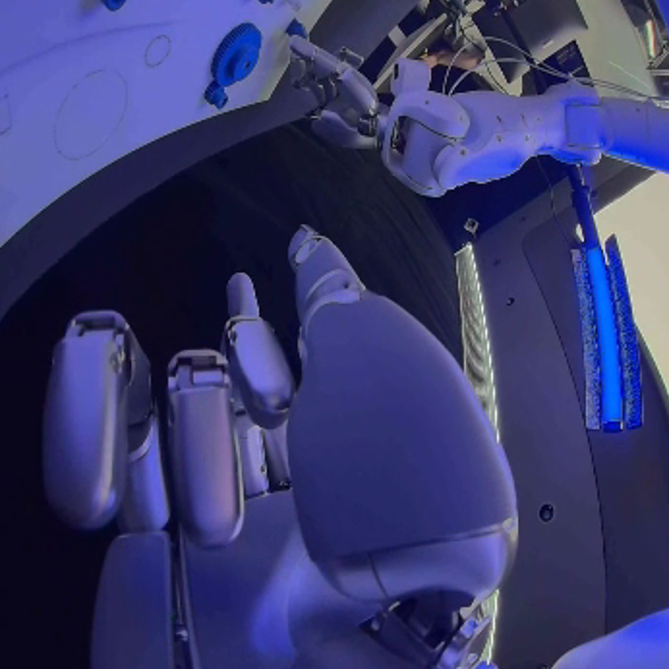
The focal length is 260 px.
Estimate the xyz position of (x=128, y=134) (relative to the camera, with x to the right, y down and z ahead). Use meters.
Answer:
(-0.178, -0.144, 0.158)

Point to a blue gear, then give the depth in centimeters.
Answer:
(232, 57), 18.4 centimeters

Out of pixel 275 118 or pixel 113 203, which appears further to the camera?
pixel 275 118

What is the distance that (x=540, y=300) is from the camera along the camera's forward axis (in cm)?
158.7

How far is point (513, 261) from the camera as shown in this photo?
194.2cm

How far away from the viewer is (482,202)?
7.317ft

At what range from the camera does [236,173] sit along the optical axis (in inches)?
22.55

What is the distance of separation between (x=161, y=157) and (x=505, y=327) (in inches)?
82.66

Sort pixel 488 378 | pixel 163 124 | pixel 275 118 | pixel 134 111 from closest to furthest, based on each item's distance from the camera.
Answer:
pixel 134 111
pixel 163 124
pixel 275 118
pixel 488 378

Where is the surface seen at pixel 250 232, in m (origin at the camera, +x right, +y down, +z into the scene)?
(-0.195, -0.192, 0.573)

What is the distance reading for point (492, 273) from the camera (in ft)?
6.792

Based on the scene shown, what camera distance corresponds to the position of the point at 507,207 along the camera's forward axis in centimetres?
219.3

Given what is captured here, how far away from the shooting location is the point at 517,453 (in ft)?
4.104

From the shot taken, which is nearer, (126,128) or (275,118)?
(126,128)

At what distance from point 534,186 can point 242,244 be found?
9.323 feet

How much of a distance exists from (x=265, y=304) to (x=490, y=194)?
2.554 m

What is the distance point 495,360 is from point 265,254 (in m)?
1.709

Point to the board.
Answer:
(47, 47)

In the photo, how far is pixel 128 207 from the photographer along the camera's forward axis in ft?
0.826
